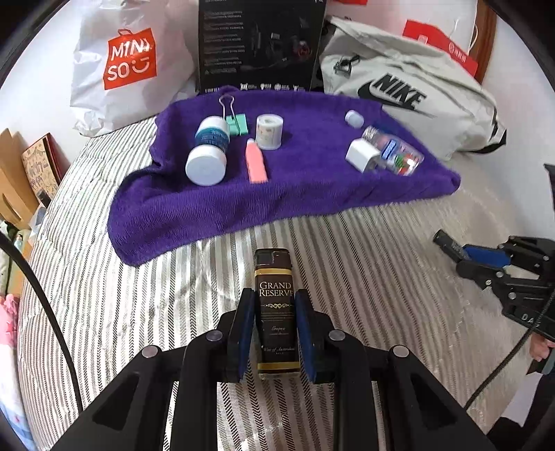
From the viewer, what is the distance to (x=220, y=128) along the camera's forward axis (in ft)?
0.603

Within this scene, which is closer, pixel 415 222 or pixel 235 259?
pixel 235 259

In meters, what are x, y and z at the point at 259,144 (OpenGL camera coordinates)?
(-0.016, 0.107, -0.219)

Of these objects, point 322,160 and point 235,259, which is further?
point 322,160

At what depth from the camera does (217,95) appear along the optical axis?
0.235 meters

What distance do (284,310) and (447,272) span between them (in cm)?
17.3

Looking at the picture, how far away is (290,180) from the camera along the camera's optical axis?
0.148 meters

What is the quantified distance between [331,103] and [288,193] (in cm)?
23.7

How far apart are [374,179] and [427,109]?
25.6 centimetres

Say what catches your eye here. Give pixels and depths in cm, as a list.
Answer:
- green binder clip (236, 120): 22.4 cm
- pink pen (256, 161): 18.9 cm
- tape roll (269, 132): 20.3 cm
- black-and-gold lighter (276, 305): 11.5 cm
- white tube (208, 151): 15.9 cm
- purple towel (312, 194): 15.7 cm

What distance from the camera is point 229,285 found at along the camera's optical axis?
0.142 metres

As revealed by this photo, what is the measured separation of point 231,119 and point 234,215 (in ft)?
0.491

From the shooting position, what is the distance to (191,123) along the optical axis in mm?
233

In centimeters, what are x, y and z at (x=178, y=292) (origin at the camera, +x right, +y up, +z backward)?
(-6.7, -3.6, -13.5)

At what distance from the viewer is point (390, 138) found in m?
0.208

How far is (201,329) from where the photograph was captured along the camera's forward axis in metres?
0.123

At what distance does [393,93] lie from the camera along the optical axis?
0.258m

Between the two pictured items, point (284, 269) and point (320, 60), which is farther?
point (320, 60)
